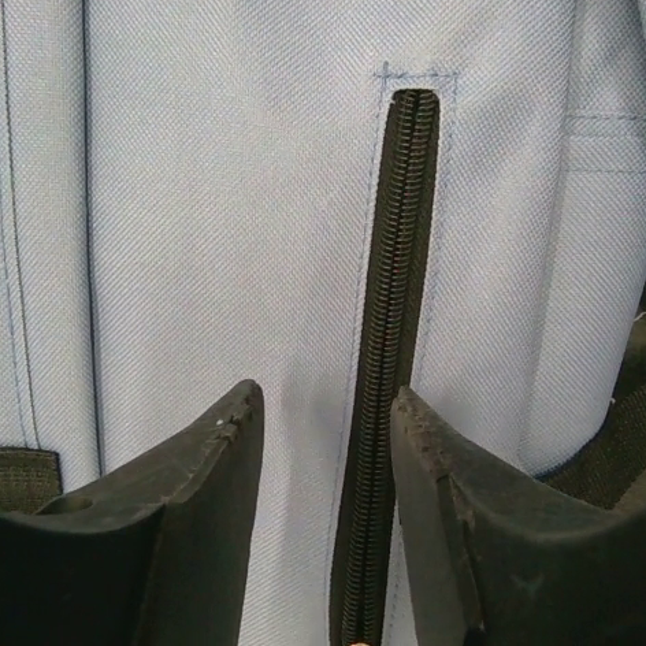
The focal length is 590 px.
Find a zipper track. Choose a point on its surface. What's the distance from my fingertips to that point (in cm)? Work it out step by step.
Where the fingertips would meet: at (324, 395), depth: about 14.9 cm
Zipper track: at (403, 215), depth: about 14.9 cm
Ahead = object depth - fingertip depth = 14.9 - 14.9 = 0.0 cm
Right of the fingertips: about 2.0 cm
Down from the fingertips: about -4.5 cm
Distance = sqrt(ahead^2 + right^2 + down^2) = sqrt(0.0^2 + 2.0^2 + (-4.5)^2) = 4.9 cm
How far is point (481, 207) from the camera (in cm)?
15.0
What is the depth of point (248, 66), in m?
0.15
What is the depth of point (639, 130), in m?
0.14
